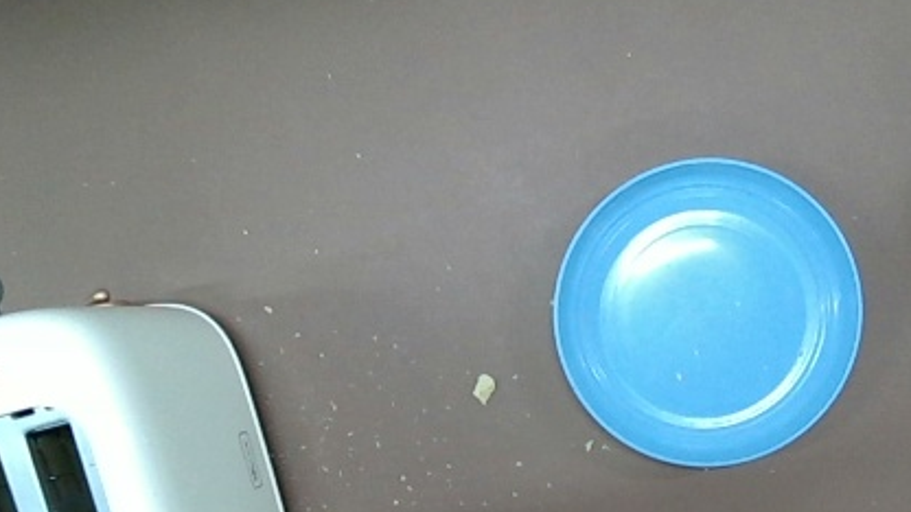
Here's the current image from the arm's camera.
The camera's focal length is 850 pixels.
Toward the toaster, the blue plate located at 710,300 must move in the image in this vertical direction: down.
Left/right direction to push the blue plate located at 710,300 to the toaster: left.
